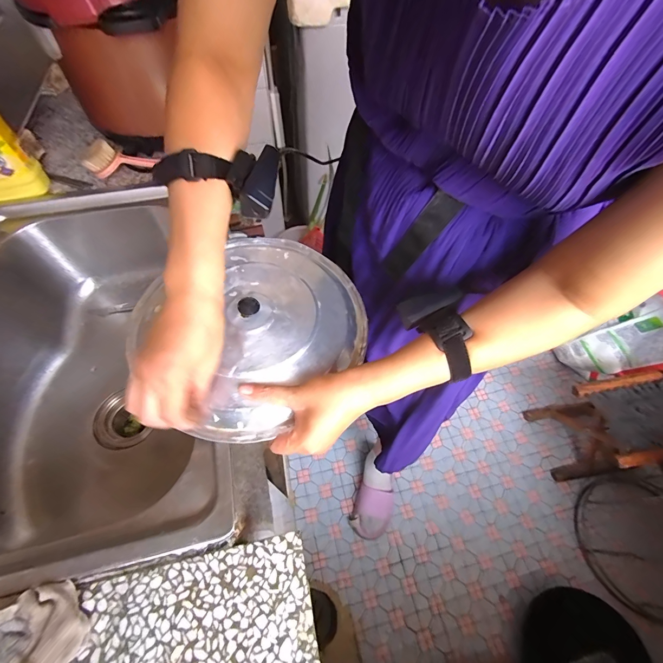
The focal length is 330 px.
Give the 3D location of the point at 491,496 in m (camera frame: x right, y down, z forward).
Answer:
(0.514, 0.530, 1.054)

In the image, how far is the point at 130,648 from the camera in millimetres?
280

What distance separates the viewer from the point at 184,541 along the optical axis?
0.312m

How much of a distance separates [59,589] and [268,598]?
18.2 cm

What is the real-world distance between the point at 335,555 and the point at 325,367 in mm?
877

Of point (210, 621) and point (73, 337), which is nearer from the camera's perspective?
point (210, 621)

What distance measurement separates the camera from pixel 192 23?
0.268 meters

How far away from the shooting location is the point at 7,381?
52.5 cm

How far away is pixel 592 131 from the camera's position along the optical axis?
0.177 meters

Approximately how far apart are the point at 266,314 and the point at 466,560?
1.000m

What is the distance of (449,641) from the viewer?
0.865 meters

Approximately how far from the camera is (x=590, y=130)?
0.582 feet

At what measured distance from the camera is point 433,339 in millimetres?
331

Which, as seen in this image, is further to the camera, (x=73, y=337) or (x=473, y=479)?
(x=473, y=479)

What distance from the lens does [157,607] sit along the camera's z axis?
29.5 centimetres

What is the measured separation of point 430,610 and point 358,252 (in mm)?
1001

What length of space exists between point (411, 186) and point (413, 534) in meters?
1.034

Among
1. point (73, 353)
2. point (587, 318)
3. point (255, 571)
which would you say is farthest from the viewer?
point (73, 353)

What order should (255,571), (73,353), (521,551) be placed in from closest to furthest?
(255,571) < (73,353) < (521,551)

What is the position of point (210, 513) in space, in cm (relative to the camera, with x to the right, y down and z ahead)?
(-11.9, 18.0, 32.5)

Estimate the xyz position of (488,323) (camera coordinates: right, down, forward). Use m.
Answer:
(0.149, -0.008, 0.311)

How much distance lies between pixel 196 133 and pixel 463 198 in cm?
26.9

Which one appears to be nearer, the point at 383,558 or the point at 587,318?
the point at 587,318
